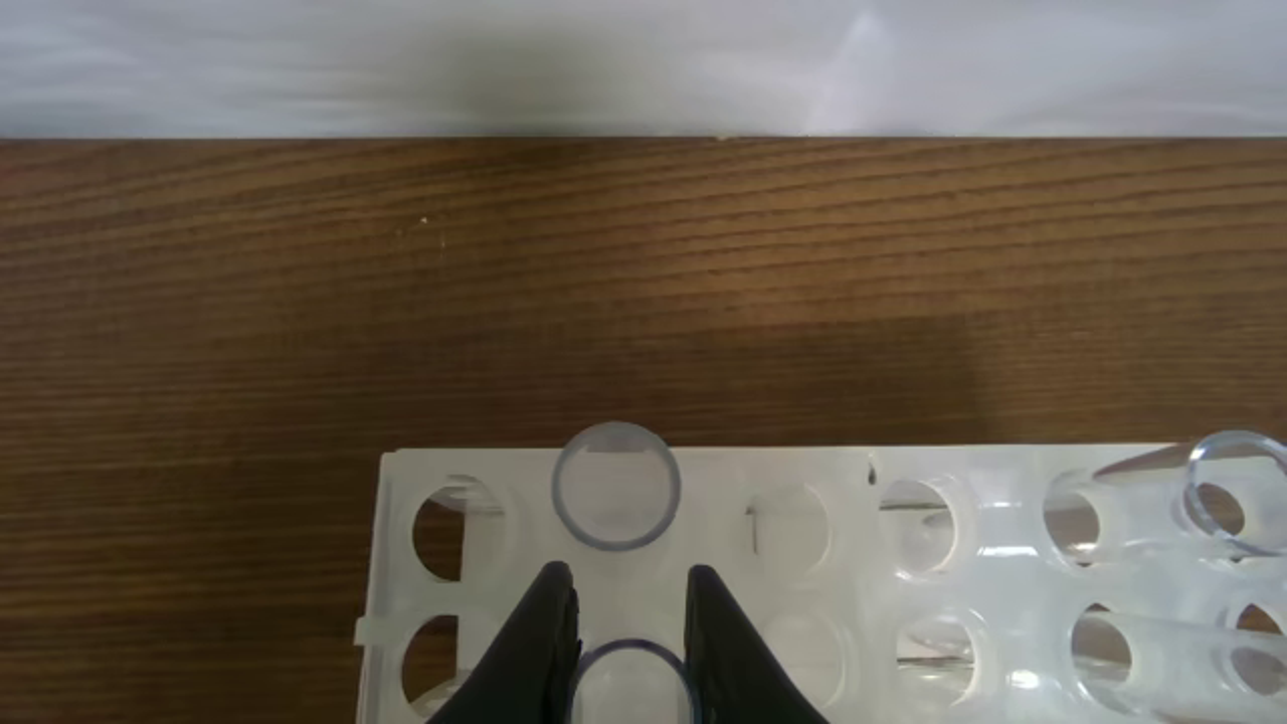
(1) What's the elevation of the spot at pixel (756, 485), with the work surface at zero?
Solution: 3.6 in
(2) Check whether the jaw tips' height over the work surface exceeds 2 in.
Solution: yes
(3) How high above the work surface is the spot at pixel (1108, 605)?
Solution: 3.6 in
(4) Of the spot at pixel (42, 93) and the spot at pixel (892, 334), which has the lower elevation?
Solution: the spot at pixel (892, 334)
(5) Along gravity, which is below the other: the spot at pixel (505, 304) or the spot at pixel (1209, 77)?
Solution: the spot at pixel (505, 304)
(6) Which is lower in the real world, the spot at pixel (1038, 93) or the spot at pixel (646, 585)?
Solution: the spot at pixel (1038, 93)
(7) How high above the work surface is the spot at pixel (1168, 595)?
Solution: 3.6 in
